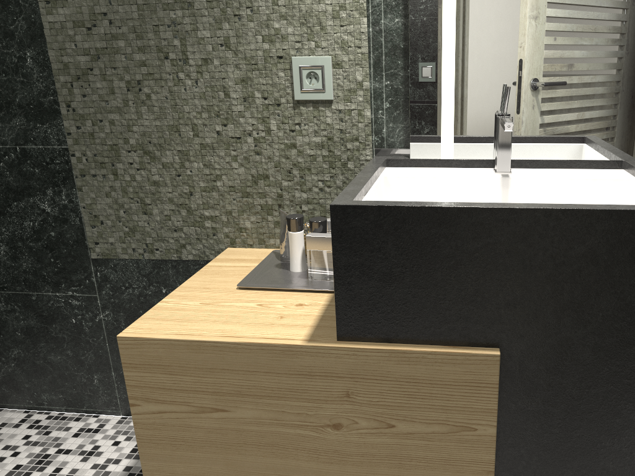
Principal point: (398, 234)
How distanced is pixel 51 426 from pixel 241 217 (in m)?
1.18

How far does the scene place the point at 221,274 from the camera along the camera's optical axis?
1644mm

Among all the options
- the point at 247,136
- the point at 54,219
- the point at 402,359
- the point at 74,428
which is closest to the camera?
the point at 402,359

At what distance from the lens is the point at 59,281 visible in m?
2.00

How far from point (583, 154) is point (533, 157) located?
0.48ft

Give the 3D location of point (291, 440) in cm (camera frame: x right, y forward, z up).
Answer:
(-26, 131, -50)

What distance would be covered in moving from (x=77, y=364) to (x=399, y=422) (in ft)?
4.97

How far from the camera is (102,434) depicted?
6.77 ft

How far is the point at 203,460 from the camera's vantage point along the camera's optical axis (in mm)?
1362

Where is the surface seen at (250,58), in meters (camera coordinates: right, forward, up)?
(-0.46, 1.68, 0.54)

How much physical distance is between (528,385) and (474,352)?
0.50ft

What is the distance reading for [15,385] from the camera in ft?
7.14

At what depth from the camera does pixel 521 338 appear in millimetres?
1187

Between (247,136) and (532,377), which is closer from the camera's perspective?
(532,377)

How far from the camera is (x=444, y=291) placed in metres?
1.17

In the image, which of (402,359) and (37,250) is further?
(37,250)

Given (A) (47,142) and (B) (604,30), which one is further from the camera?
(A) (47,142)

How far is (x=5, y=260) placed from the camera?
2.00 m

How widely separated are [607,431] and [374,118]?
1.08m

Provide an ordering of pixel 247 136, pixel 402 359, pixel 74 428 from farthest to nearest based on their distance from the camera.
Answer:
pixel 74 428, pixel 247 136, pixel 402 359

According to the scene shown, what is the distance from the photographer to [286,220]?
161 cm

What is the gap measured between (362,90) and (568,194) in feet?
2.28

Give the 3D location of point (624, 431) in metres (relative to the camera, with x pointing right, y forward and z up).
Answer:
(0.51, 1.23, -0.45)
